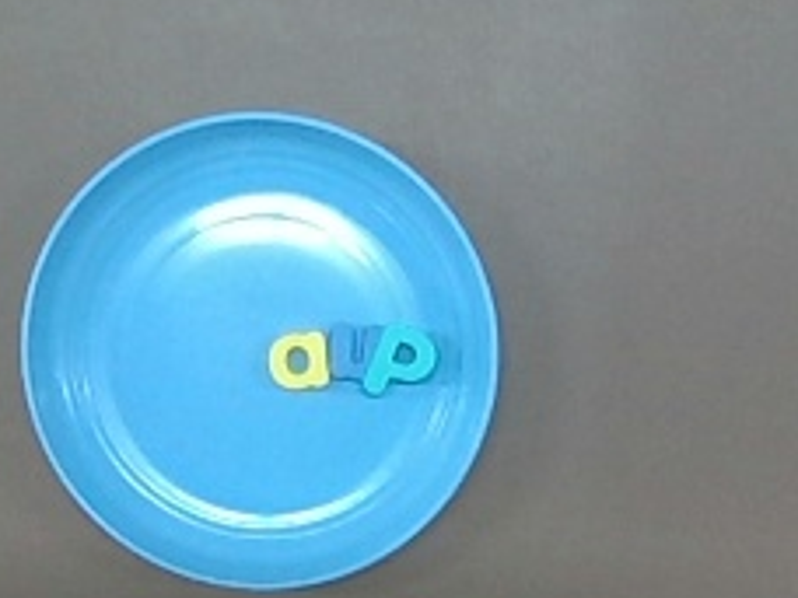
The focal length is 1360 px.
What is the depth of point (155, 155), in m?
0.554
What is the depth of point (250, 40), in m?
0.565
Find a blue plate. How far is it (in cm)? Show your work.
Position in the image: (264, 344)
Edges: (260, 113), (260, 589)
Size in pixels = 589 - 113 = 476 px
Real size ≈ 19.8 cm
Distance = focal length × real size / size in pixels = 1360 × 19.8 / 476 = 56.6 cm
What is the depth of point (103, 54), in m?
0.564
